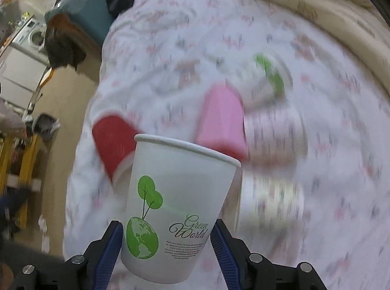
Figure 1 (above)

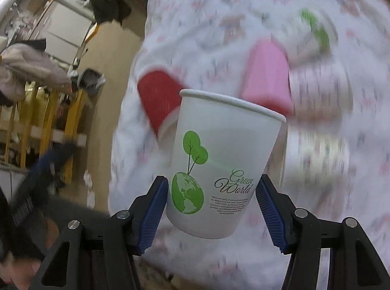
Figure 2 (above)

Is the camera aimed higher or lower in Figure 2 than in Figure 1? Lower.
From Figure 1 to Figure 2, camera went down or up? Down.
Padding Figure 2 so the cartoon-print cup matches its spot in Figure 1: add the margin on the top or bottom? Top.
